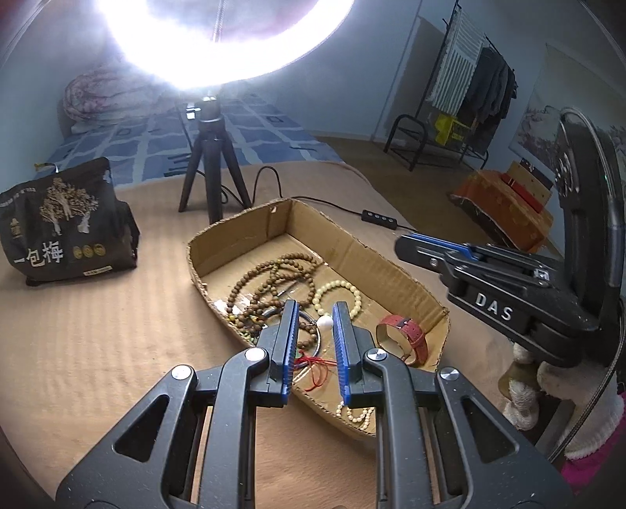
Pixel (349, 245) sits 29.8 cm from the camera.
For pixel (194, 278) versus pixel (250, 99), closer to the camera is pixel (194, 278).
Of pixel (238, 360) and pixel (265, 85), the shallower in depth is pixel (238, 360).
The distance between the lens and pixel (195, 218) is 34.1 cm.
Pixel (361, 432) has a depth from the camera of 13.2 cm.
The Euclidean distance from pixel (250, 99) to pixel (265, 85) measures 34.8 cm.
